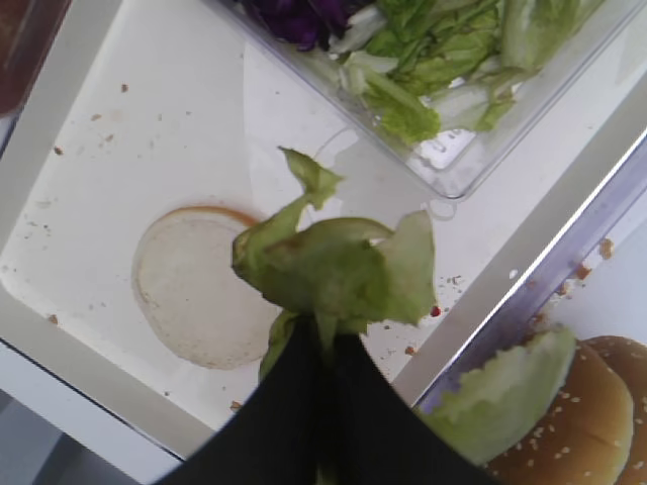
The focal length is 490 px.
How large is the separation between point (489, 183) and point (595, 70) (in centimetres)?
7.0

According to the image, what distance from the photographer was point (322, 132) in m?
0.259

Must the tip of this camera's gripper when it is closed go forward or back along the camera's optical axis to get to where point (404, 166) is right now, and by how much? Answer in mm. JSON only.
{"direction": "forward", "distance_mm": 138}

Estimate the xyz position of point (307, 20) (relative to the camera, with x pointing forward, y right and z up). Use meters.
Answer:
(0.231, -0.009, 0.096)

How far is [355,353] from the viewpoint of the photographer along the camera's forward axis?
100 millimetres

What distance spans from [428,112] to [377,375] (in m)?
0.173

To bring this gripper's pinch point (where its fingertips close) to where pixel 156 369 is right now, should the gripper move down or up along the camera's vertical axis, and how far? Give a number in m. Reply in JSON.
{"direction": "down", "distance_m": 0.055}

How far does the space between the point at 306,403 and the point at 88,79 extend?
249 millimetres

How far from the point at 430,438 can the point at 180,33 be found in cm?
24.4

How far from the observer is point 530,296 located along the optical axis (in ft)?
0.871

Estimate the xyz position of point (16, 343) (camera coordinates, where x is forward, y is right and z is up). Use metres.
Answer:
(0.288, -0.179, -0.067)

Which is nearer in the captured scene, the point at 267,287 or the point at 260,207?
the point at 267,287

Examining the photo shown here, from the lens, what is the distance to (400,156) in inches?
10.09

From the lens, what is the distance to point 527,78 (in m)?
0.231

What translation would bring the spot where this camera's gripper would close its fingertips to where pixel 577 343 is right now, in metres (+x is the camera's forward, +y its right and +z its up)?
(0.097, 0.110, -0.018)

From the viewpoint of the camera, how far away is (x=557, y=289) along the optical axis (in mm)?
263

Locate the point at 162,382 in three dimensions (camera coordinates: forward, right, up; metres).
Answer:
(0.308, -0.102, -0.096)

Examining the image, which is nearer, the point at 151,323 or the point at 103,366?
the point at 151,323

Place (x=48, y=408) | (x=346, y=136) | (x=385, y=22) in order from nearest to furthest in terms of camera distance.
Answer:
(x=385, y=22), (x=346, y=136), (x=48, y=408)

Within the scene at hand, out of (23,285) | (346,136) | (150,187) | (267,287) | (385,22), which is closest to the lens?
(267,287)

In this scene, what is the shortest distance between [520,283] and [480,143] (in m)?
0.073

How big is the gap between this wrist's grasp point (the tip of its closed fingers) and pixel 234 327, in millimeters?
167

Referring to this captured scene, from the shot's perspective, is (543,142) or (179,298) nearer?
(543,142)

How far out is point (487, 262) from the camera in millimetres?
264

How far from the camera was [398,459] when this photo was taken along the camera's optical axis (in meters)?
0.066

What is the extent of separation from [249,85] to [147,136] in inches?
2.53

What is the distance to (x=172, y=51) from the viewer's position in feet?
0.852
